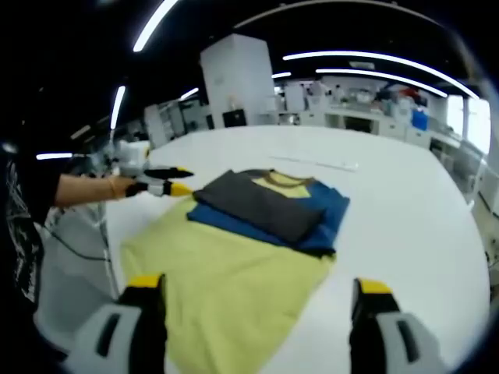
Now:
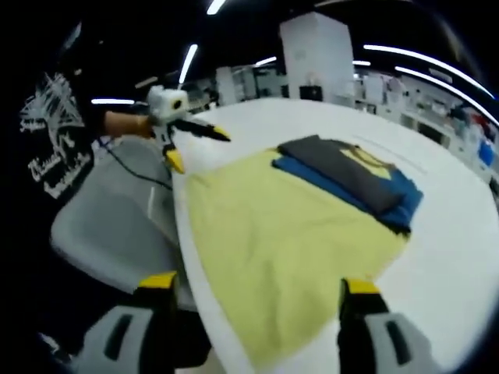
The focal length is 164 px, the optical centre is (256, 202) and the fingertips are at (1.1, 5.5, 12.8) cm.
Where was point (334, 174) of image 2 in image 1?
[244, 212]
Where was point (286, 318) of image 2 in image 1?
[224, 364]
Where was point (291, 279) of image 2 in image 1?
[218, 331]
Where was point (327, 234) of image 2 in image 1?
[243, 281]
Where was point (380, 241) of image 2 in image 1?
[300, 272]
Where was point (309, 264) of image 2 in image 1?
[230, 315]
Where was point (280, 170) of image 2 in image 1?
[195, 222]
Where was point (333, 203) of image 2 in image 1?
[248, 245]
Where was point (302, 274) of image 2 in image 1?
[227, 326]
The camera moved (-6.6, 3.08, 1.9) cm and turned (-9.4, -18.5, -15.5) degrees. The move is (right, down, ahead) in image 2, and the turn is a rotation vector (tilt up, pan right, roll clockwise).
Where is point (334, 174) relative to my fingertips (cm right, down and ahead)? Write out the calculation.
In image 1: (244, 212)
Lens distortion: too large to triangulate
Depth ≈ 28.6 cm
Right of the camera ≈ 14.9 cm
Down from the camera ≈ -5.4 cm
Offset = (right, down, depth) - fingertips = (14.9, -5.4, 28.6) - (1.1, 5.5, 12.8) = (13.8, -10.9, 15.8) cm
Between the fingers? no
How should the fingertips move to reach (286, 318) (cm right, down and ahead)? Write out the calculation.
In image 1: (224, 364)
Lens distortion: too large to triangulate
Depth ≈ 12.6 cm
Right of the camera ≈ 2.9 cm
Down from the camera ≈ 11.0 cm
Offset = (right, down, depth) - fingertips = (2.9, 11.0, 12.6) - (1.1, 5.5, 12.8) = (1.8, 5.5, -0.2) cm
Between the fingers? no
